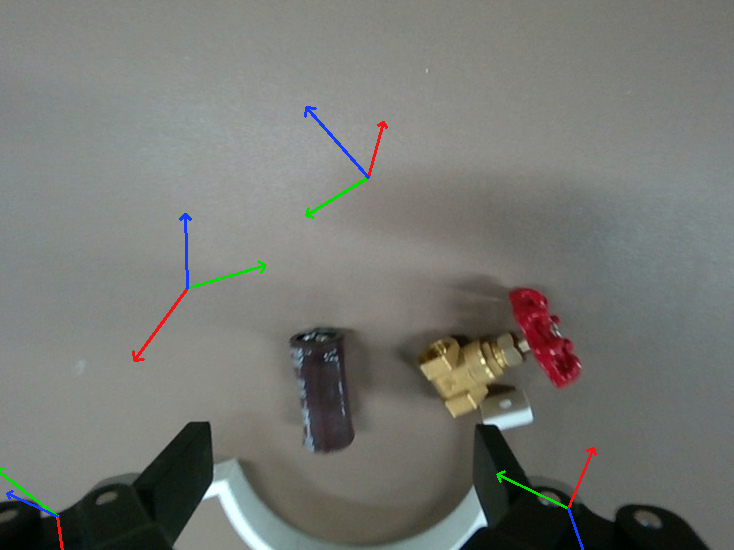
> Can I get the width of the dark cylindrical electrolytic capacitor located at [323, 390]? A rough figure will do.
1 inch
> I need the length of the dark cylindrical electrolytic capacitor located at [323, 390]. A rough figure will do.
3 inches
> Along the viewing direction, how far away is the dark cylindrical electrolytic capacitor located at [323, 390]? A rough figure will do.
9 inches
